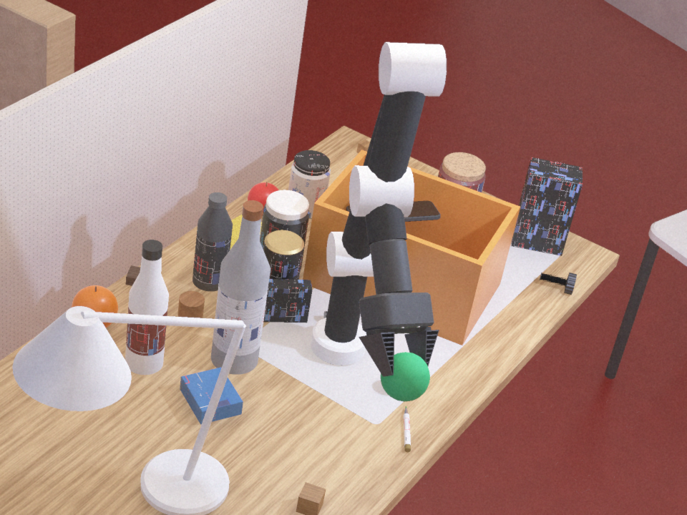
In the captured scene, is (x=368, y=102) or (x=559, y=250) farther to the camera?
(x=368, y=102)

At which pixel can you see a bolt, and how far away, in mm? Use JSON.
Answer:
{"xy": [562, 281], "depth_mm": 2523}

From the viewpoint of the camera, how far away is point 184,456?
2057 millimetres

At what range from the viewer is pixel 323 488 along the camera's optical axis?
2027 mm

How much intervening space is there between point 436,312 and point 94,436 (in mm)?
614

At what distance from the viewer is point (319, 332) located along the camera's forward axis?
2297mm

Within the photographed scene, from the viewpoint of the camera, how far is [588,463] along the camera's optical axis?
3.311m

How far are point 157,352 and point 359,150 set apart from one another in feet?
2.550

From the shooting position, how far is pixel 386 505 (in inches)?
81.18

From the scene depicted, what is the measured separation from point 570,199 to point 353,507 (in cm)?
79.0

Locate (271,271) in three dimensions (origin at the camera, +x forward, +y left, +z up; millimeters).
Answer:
(2338, 119, -23)

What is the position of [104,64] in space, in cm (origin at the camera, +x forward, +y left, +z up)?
(232.5, 39.3, 31.7)

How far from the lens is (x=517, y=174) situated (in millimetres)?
4277

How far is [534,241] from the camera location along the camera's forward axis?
2612mm

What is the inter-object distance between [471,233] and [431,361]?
0.900 feet

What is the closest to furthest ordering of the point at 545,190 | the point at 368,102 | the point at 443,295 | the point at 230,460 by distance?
the point at 230,460
the point at 443,295
the point at 545,190
the point at 368,102

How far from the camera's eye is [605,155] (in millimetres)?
4439

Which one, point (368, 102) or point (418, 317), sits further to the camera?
point (368, 102)
